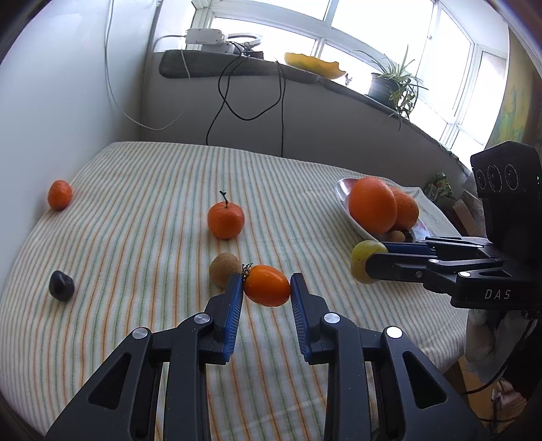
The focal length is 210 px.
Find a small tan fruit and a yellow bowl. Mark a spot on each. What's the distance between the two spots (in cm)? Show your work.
Small tan fruit: at (226, 264), depth ~ 15.3 cm
Yellow bowl: at (330, 71), depth ~ 45.6 cm
Difference across the image ~ 51.7 cm
Depth difference = 45.6 - 15.3 = 30.3 cm
Straight-line distance = sqrt(difference across the image**2 + depth difference**2) = sqrt(51.7**2 + 30.3**2) = 59.9 cm
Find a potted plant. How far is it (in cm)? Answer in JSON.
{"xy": [394, 88], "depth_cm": 45.7}
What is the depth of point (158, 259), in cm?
16.2
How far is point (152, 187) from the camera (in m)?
0.23
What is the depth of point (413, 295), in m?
0.20
